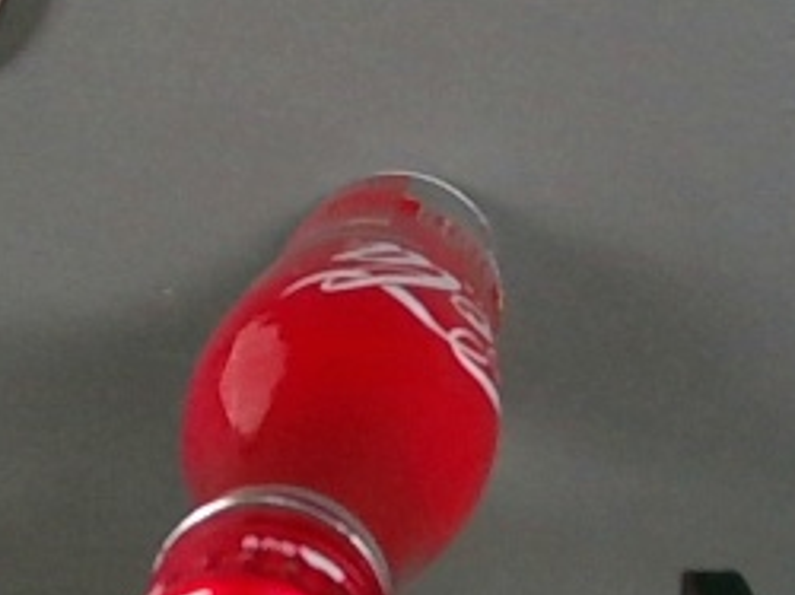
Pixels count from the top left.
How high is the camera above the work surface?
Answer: About 29.5cm.
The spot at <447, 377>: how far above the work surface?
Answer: About 11.8cm.
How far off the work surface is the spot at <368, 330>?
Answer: About 11.8cm.
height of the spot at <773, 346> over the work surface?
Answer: About 0.0cm.
